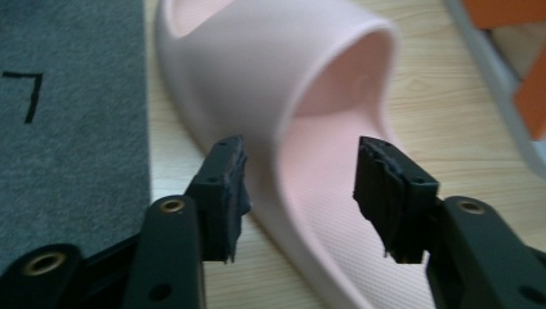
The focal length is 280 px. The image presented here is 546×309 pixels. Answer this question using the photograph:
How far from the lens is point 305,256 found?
0.158m

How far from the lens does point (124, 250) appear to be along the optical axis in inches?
2.65

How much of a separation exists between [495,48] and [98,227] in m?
0.903

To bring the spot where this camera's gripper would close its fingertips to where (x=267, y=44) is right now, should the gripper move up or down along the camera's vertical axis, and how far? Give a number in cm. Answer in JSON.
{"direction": "up", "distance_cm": 5.2}

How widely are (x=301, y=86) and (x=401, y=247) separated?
2.74 inches

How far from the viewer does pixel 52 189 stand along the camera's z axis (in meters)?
0.776

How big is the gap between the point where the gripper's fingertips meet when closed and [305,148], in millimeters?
72

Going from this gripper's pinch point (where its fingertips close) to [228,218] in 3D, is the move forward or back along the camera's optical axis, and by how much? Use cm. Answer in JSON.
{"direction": "back", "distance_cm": 3.5}

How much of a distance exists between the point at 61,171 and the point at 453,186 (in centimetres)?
95.0

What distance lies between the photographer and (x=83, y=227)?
29.84 inches

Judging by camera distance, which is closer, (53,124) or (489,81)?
(489,81)

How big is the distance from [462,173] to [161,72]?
221 millimetres

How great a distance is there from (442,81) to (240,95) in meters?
0.190

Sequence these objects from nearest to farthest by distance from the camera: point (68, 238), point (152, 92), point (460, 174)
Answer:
point (152, 92) < point (460, 174) < point (68, 238)

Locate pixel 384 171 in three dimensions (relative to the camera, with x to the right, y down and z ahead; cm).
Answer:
(3.4, 0.5, 8.5)

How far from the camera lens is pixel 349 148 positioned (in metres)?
0.190

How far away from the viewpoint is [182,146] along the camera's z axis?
16.6 centimetres

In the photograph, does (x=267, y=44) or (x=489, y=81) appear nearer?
(x=267, y=44)

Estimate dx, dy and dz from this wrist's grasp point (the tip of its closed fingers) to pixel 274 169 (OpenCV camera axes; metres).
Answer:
(-0.009, 0.004, 0.010)

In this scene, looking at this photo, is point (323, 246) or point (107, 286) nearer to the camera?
point (107, 286)

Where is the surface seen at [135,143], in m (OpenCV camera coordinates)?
(-0.429, -0.035, 0.870)

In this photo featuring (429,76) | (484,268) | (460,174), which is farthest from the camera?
(429,76)

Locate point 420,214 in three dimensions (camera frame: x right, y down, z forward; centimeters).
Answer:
(4.0, 1.6, 7.5)

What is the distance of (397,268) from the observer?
0.168 m

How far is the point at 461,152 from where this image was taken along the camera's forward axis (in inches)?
8.26

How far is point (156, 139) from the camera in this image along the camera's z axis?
164 mm

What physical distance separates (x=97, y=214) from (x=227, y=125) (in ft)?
2.686
